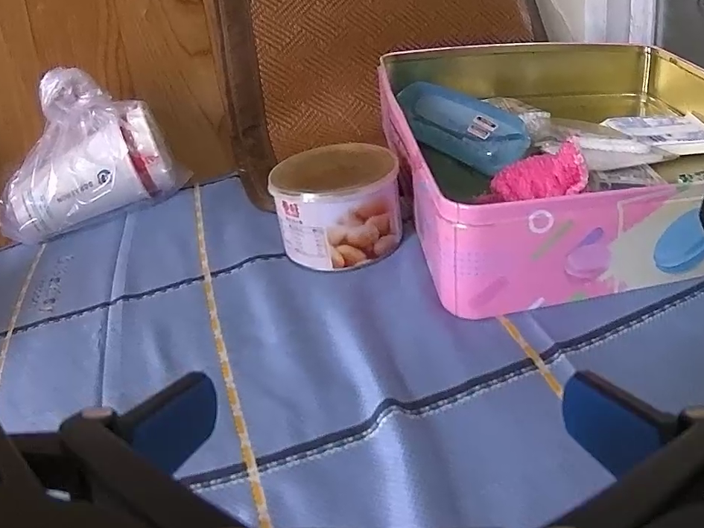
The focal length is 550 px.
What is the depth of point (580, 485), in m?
0.21
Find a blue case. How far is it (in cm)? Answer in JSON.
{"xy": [463, 128], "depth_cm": 43.1}
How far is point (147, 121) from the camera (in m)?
0.44
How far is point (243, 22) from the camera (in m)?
0.49
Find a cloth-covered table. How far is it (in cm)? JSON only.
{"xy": [384, 377], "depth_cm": 26.9}
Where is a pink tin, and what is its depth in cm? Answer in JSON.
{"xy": [571, 251], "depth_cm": 28.3}
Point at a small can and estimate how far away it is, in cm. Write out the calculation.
Pixel: (336, 206)
Endpoints: (279, 220), (399, 193)
Apparent size = √((399 − 279)² + (220 − 193)²) = 123 px
True size ≈ 7.8 cm
Distance from the camera = focal length × true size / apparent size = 550 × 7.8 / 123 = 34.9 cm
